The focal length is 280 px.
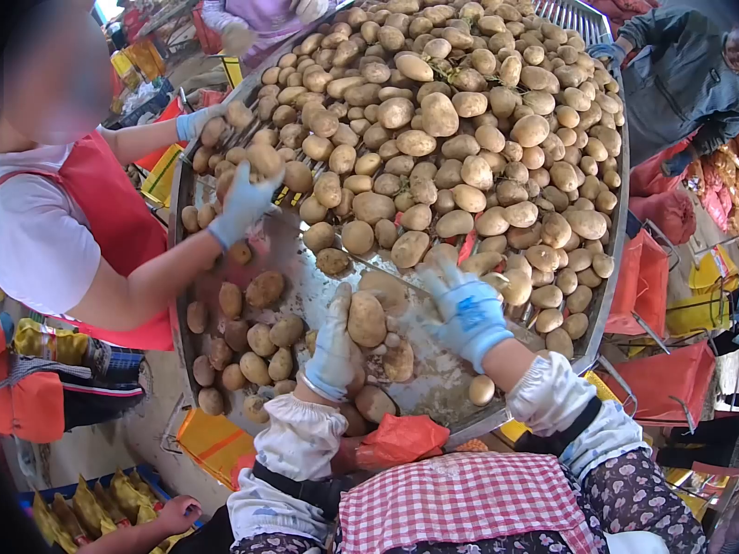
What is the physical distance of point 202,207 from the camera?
0.51 meters

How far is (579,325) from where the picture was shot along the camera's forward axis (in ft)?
1.33

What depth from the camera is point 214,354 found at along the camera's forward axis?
44.0cm

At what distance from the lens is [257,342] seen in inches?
17.59

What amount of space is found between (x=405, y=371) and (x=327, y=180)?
13.24 inches

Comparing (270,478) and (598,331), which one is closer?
(270,478)

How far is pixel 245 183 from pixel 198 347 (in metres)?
0.34

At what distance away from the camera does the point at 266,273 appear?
476mm

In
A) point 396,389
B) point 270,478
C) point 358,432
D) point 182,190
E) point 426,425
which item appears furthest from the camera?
point 182,190

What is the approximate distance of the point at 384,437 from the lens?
339 mm

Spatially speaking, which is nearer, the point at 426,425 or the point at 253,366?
the point at 426,425

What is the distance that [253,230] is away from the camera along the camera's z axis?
0.53 m

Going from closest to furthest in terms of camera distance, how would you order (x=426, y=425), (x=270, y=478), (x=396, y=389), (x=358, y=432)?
(x=270, y=478) < (x=426, y=425) < (x=358, y=432) < (x=396, y=389)

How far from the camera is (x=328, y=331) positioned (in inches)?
12.76

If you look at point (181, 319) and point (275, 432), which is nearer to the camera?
point (275, 432)

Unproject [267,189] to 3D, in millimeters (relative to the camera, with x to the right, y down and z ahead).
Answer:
(-168, -141, 426)

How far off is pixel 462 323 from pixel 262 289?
0.33 metres

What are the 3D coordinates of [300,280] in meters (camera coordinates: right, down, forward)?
(-0.127, 0.006, 0.509)

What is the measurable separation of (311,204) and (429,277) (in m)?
0.25

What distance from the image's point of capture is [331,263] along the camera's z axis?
1.527ft

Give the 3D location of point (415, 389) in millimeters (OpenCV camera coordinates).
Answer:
(76, 192, 452)

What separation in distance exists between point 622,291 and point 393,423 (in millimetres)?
752

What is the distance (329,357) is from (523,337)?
343mm
